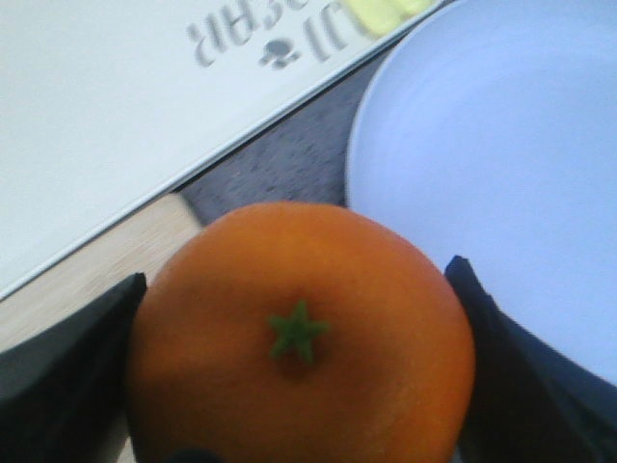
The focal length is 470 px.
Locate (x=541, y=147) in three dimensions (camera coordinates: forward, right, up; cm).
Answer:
(23.6, 11.5, 3.1)

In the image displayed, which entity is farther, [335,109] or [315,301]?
[335,109]

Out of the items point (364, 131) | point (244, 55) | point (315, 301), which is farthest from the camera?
point (244, 55)

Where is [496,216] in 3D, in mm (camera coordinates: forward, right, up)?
(221, 87, -3)

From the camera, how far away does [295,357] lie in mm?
81

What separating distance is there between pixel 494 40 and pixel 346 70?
0.257 feet

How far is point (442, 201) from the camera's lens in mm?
225

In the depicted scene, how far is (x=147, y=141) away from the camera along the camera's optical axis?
24.1 cm

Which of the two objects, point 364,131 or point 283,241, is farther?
point 364,131

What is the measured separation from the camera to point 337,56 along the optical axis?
262 mm

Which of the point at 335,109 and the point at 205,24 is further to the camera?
the point at 205,24

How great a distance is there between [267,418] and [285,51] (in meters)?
0.225

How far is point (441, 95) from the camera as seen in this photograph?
249mm

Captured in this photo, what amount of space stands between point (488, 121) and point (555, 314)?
0.099 meters

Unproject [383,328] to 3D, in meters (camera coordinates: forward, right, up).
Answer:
(0.083, 0.013, -0.021)

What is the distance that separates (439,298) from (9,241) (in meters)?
0.204

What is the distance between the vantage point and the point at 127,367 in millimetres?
93

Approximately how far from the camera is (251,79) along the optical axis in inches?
10.14

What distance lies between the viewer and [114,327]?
0.089m

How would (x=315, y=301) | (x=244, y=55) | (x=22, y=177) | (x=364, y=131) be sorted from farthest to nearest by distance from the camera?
(x=244, y=55)
(x=22, y=177)
(x=364, y=131)
(x=315, y=301)

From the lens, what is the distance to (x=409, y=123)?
0.796 ft

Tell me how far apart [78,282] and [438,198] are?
0.163 m

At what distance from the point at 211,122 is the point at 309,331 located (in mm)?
184
